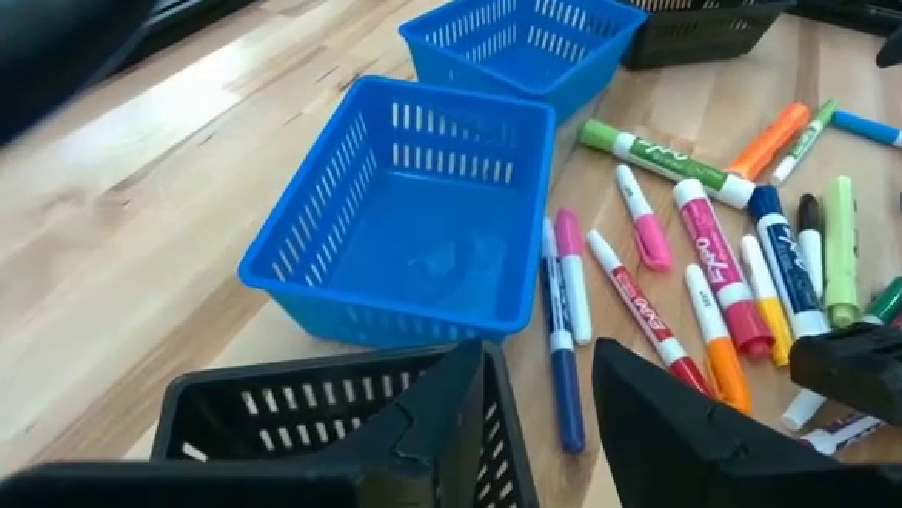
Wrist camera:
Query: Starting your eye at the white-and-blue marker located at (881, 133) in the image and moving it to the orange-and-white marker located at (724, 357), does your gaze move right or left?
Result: left
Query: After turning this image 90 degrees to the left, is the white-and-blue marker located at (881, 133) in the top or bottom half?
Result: top
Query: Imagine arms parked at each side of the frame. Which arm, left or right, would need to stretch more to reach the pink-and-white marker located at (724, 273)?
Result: left
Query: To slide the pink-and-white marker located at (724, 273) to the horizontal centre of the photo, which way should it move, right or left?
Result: left
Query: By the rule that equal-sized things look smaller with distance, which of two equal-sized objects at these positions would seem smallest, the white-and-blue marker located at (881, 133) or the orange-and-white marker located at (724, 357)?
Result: the white-and-blue marker
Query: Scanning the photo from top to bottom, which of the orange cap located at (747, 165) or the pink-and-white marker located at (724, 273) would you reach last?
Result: the pink-and-white marker
